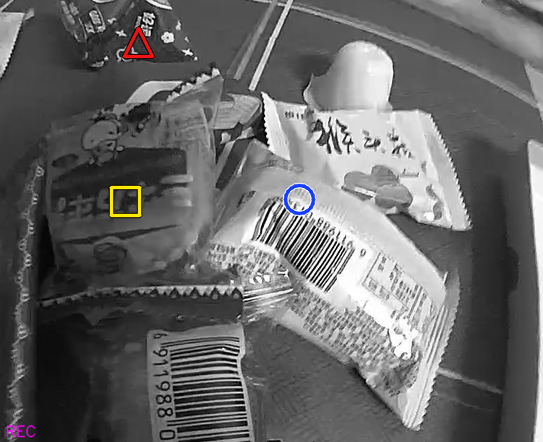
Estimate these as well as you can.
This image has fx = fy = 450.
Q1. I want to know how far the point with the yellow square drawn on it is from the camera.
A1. 112 millimetres

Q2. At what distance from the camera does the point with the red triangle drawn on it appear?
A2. 206 millimetres

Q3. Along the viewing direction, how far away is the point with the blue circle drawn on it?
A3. 132 millimetres

